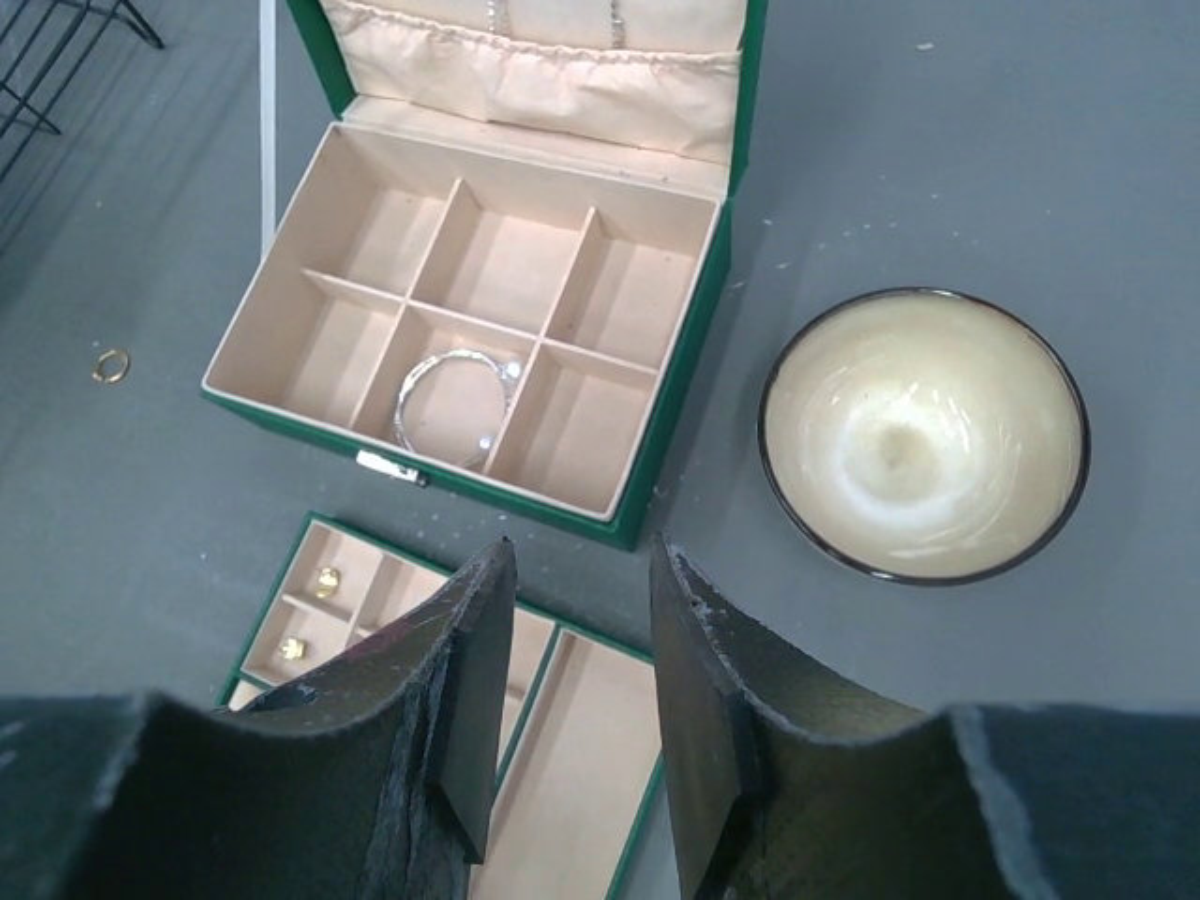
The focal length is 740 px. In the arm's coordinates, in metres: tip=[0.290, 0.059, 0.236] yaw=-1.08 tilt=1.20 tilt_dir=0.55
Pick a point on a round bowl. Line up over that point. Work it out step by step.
Round bowl: pixel (927, 439)
Going straight down, the gripper lands at: (656, 642)
Offset right in the image ≈ 0.134 m
Offset up in the image ≈ 0.092 m
Image right, in the arm's axes = (cos(yaw), sin(yaw)) = (cos(-1.08), sin(-1.08)) = (0.471, -0.882)
Image up, in the arm's axes = (-sin(yaw), cos(yaw)) = (0.882, 0.471)
Move = offset right * image right + offset up * image up = 0.134 * (0.471, -0.882) + 0.092 * (0.882, 0.471) = (0.144, -0.075) m
Target = tip + move = (0.290, 0.059) + (0.144, -0.075) = (0.434, -0.016) m
Distance to move = sqrt(0.144^2 + (-0.075)^2) = 0.162 m
Lined up before the move (within 0.02 m)? 0.162 >= 0.02, so no
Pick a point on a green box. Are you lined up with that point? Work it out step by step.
Green box: pixel (552, 252)
Going straight down, the gripper lands at: (656, 642)
Offset right in the image ≈ -0.054 m
Offset up in the image ≈ 0.218 m
Image right, in the arm's axes = (cos(yaw), sin(yaw)) = (cos(-1.08), sin(-1.08)) = (0.471, -0.882)
Image up, in the arm's axes = (-sin(yaw), cos(yaw)) = (0.882, 0.471)
Move = offset right * image right + offset up * image up = -0.054 * (0.471, -0.882) + 0.218 * (0.882, 0.471) = (0.167, 0.150) m
Target = tip + move = (0.290, 0.059) + (0.167, 0.150) = (0.457, 0.209) m
Distance to move = sqrt(0.167^2 + 0.150^2) = 0.224 m
Lined up (within 0.02 m)? 0.224 >= 0.02, so no
